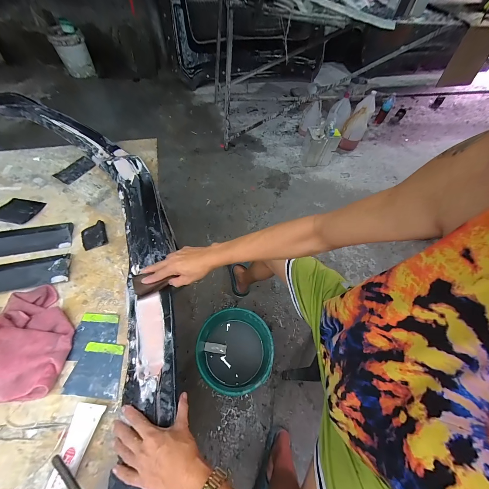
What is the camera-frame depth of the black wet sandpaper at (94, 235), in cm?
59.1
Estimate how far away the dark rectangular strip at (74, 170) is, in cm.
70.8
